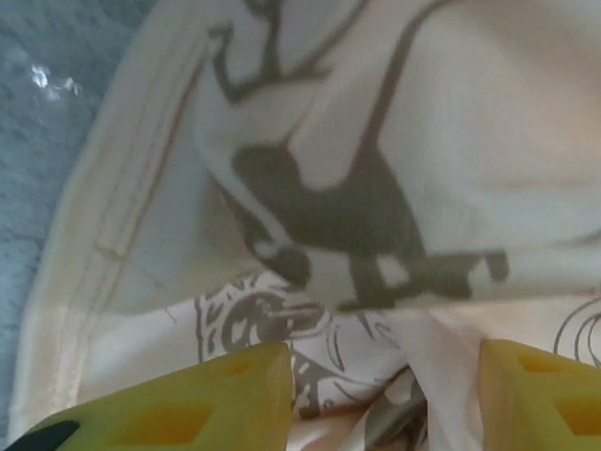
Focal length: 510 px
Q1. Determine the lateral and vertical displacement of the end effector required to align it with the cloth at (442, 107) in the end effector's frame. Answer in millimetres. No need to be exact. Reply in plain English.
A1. Shift 9 millimetres right and 47 millimetres up.

